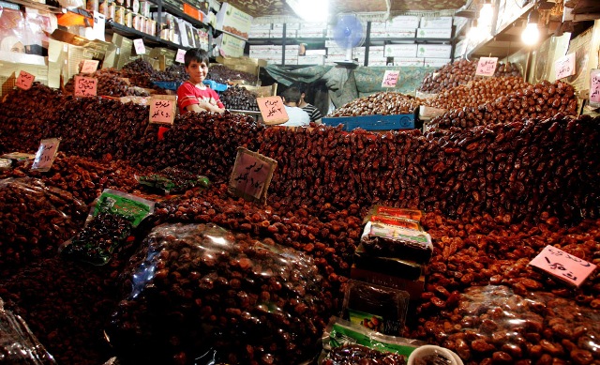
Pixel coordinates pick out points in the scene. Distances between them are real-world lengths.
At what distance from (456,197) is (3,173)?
3.31 metres

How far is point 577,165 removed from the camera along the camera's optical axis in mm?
2037

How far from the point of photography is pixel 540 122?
2145mm

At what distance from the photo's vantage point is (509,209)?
216 centimetres

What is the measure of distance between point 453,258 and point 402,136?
0.91 metres

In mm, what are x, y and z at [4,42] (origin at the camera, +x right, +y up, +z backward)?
(-4106, 1939, -5074)

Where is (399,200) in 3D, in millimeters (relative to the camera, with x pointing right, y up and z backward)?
(642, -114, -2350)

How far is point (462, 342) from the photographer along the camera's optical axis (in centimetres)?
135

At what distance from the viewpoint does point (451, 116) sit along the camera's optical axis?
359cm

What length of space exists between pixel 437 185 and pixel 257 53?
33.4ft

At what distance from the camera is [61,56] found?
5.59m

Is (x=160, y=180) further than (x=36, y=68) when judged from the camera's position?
No

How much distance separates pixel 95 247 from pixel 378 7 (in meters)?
9.29

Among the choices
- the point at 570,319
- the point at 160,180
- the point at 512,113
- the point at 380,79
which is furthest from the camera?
the point at 380,79

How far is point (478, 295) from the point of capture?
5.24ft

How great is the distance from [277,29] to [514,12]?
26.9ft

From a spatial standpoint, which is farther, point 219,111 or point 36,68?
point 36,68

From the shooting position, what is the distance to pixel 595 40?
3.03m

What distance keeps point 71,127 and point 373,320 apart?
356 cm

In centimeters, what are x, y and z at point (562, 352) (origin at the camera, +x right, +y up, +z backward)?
(86, -56, -120)

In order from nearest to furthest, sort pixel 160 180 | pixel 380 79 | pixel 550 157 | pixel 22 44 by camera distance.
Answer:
1. pixel 550 157
2. pixel 160 180
3. pixel 22 44
4. pixel 380 79

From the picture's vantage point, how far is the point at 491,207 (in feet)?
7.20

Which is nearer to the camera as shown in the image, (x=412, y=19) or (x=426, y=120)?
(x=426, y=120)
